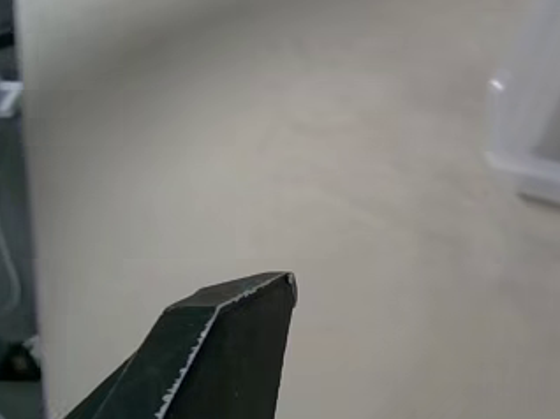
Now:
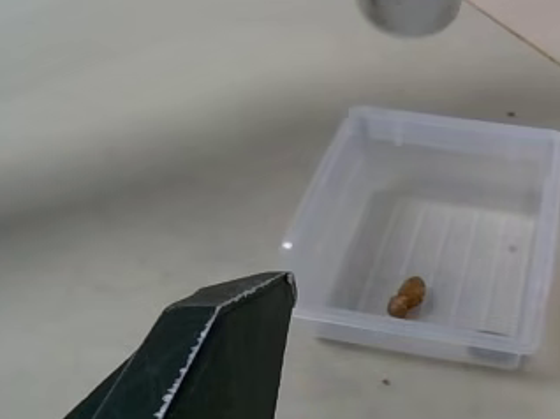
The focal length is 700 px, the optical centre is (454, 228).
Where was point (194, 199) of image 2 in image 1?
[391, 33]
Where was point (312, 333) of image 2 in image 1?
[514, 187]
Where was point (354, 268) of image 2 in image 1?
out of view
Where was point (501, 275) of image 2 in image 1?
out of view
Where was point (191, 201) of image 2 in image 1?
[388, 35]
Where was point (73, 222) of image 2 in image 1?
[269, 52]
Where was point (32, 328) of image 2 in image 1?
[231, 157]
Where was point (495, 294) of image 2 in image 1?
out of view
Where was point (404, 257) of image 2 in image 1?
out of view
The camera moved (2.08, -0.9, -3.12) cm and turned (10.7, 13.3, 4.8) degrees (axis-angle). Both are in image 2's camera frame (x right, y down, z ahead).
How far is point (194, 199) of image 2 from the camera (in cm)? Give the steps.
In image 1: (391, 33)
Lens distortion: small
Without the rotation = (391, 33) rotated by (-10.7, -13.3, -4.8) degrees = (214, 175)
Disparity in y = 175 - 199 = -24 px
Pixels from centre = 175 - 228 = -53 px
Depth = (focal length * move down - pixels from centre * move ahead) / disparity = (700 * (-0.9) - (-53) * (-3.12)) / (-24) = (-630 - 165.36) / (-24) = -795.36 / (-24) = 33.1 cm
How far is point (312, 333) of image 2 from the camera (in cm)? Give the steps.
In image 1: (514, 187)
Lens distortion: small
Without the rotation = (514, 187) rotated by (-10.7, -13.3, -4.8) degrees = (352, 321)
Disparity in x = 352 - 312 = 40 px
Pixels from centre = 352 - 454 = -102 px
Depth = (focal length * move right - pixels from centre * move ahead) / disparity = (700 * 2.08 - (-102) * (-3.12)) / 40 = (1456 - 318.24) / 40 = 1137.76 / 40 = 28.4 cm
